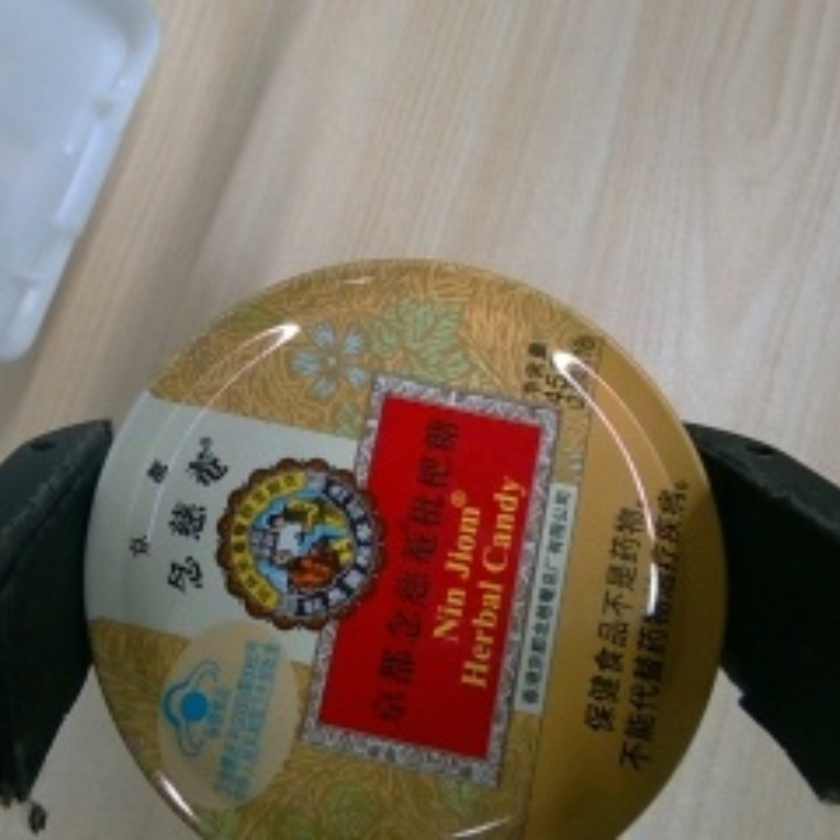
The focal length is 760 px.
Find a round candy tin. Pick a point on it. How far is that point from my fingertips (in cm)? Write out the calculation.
Where the fingertips would meet: at (387, 470), depth ≈ 11.4 cm
Round candy tin: at (407, 551), depth ≈ 7.5 cm
Ahead = object depth − fingertip depth = 7.5 − 11.4 = -3.9 cm
Right of the fingertips ≈ -0.1 cm
Down from the fingertips ≈ 0.5 cm
Distance = √(ahead² + right² + down²) = √((-3.9)² + (-0.1)² + 0.5²) = 3.9 cm
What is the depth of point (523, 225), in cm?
18.7
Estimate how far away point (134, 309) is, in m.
0.181
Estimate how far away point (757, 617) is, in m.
0.080
